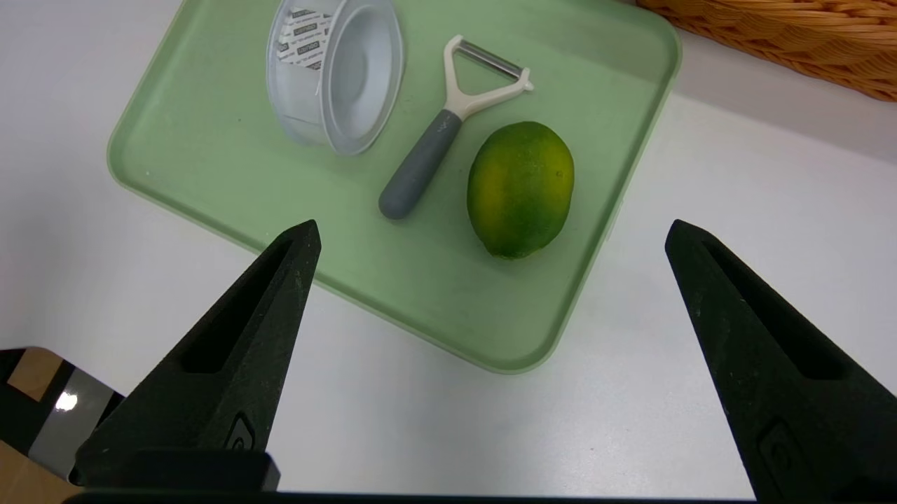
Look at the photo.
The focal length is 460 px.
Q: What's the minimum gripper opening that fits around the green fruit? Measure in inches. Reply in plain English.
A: Approximately 2.4 inches.
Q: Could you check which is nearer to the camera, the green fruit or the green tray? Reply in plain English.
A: It looks like the green fruit is nearer.
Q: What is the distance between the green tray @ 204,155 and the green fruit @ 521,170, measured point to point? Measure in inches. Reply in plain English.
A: roughly 10.3 inches
